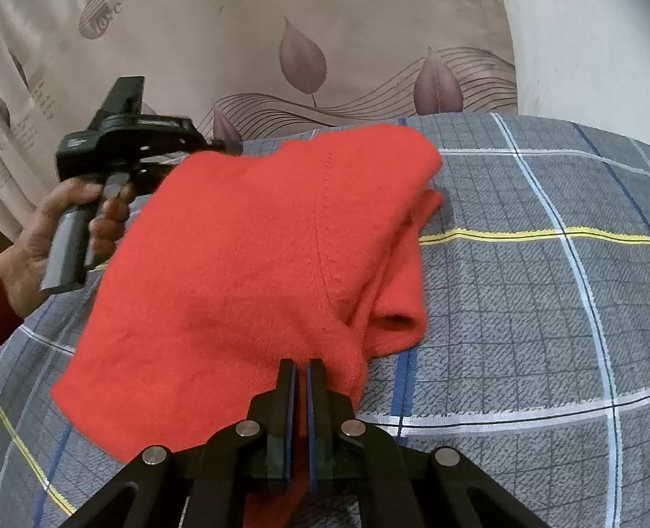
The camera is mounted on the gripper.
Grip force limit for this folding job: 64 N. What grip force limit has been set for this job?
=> 64 N
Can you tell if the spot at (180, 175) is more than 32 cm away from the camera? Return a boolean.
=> false
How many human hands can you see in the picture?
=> One hand
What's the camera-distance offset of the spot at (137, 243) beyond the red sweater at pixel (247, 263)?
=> around 2.3 cm
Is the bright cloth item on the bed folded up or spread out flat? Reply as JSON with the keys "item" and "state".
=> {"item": "red knit garment", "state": "folded"}
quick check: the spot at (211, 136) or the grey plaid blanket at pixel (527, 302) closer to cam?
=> the grey plaid blanket at pixel (527, 302)
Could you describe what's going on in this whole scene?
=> A folded red knit garment lies on a grey checked cover with blue, white and yellow stripes. A hand on the left holds a dark gripper-like device by its handle at the garment's edge, while black gripper jaws reach in from the bottom. Behind them is a beige curtain with a leaf pattern, next to a pale wall.
